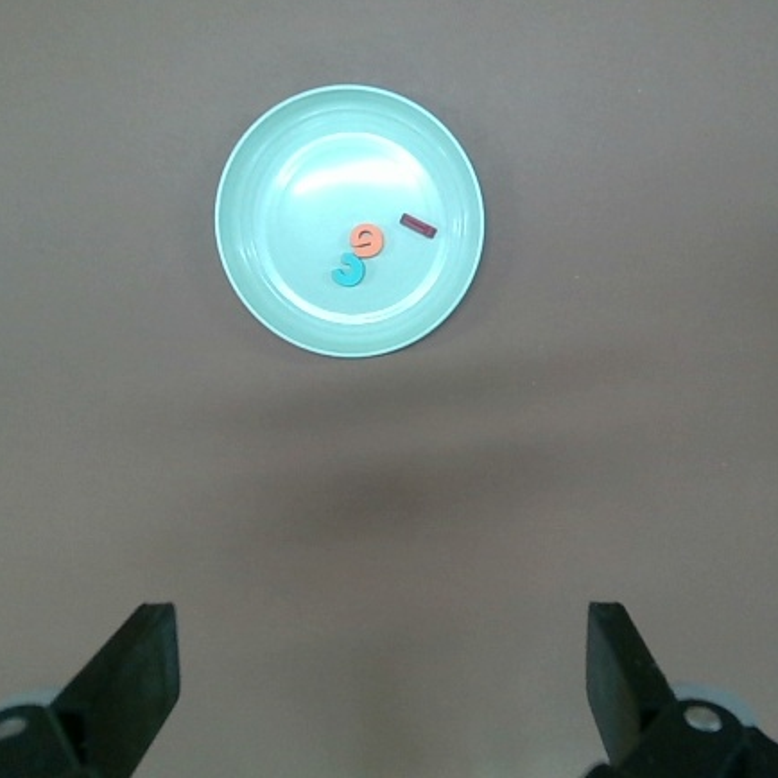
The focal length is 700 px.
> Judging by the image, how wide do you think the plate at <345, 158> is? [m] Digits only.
0.196
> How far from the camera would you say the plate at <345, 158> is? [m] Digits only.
0.519
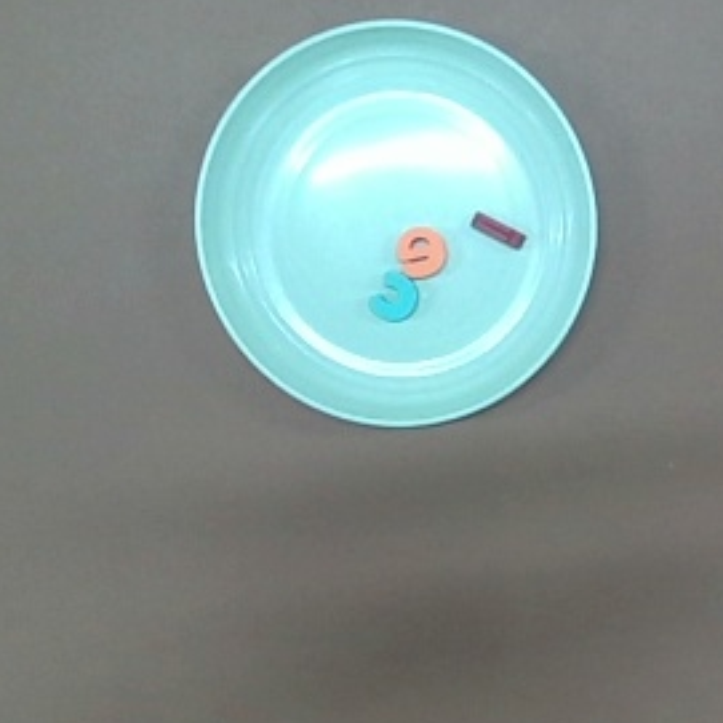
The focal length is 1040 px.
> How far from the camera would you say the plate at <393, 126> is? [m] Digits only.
0.517
